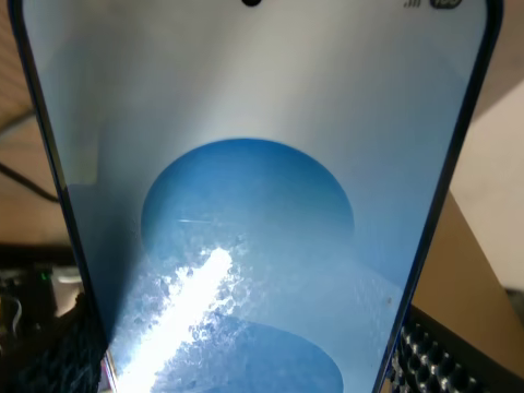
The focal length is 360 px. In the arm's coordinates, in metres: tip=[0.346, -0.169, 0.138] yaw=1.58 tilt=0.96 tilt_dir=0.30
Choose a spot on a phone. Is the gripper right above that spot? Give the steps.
Phone: pixel (253, 120)
Spot straight below the gripper: (244, 322)
Error right in the image ≈ 0.016 m
Error up in the image ≈ 0.038 m
Image right, in the arm's axes = (cos(yaw), sin(yaw)) = (cos(1.58), sin(1.58)) = (-0.009, 1.000)
Image up, in the arm's axes = (-sin(yaw), cos(yaw)) = (-1.000, -0.009)
Move = error right × image right + error up × image up = 0.016 × (-0.009, 1.000) + 0.038 × (-1.000, -0.009) = (-0.038, 0.016) m
Target = tip + move = (0.346, -0.169) + (-0.038, 0.016) = (0.308, -0.153) m
Length of the move = √((-0.038)² + 0.016²) = 0.041 m
Lined up (within 0.02 m)? 0.041 ≥ 0.02, so no
